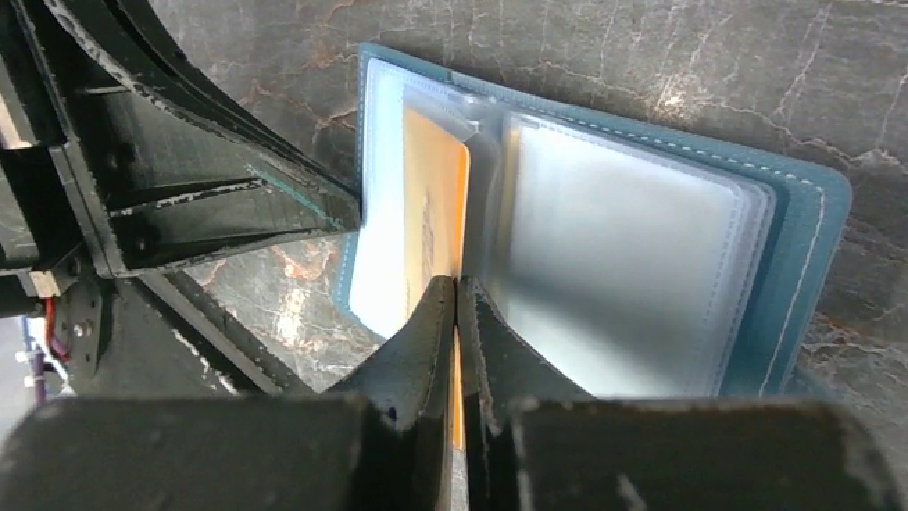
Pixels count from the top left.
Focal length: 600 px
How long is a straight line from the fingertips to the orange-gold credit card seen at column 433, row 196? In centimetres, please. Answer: 3.1 cm
